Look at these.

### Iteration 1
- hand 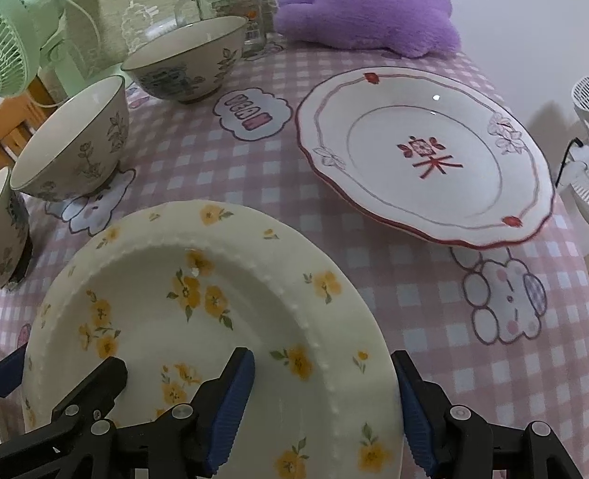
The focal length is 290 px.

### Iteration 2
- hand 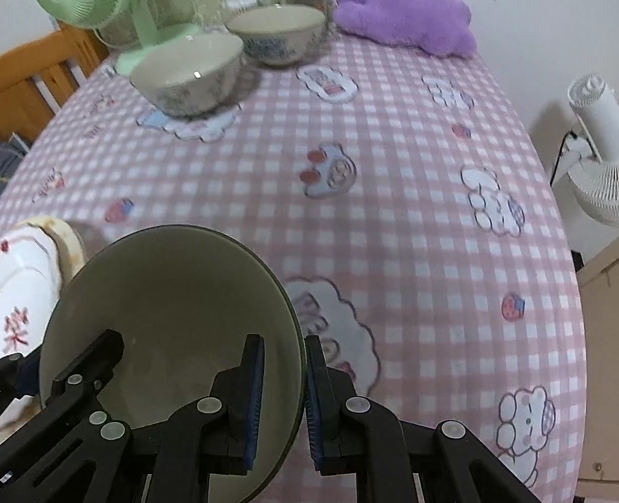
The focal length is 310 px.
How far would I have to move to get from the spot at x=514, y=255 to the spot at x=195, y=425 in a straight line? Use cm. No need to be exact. roughly 27 centimetres
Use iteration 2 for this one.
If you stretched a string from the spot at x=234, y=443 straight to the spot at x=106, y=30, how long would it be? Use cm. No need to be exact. 78 centimetres
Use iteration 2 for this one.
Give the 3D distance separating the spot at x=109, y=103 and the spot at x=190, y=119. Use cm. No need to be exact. approx 18 centimetres
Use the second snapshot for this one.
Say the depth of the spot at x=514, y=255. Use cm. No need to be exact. I'd estimate 23 centimetres.
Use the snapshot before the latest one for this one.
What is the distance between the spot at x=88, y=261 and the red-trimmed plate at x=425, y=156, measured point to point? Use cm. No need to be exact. Roughly 22 centimetres in a straight line.
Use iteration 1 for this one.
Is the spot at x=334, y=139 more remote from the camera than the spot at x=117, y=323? Yes.
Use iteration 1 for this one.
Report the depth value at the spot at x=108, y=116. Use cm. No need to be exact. It's about 16 centimetres away.
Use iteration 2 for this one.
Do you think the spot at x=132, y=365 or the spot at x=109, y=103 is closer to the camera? That's the spot at x=132, y=365.
